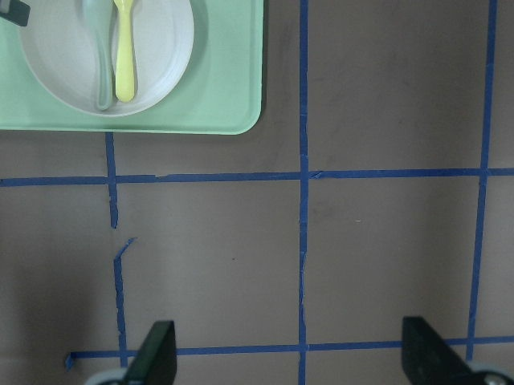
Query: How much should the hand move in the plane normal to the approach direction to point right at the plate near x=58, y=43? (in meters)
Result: 0.26 metres left, then 0.21 metres up
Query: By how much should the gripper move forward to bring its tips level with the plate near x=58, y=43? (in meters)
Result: 0.31 metres
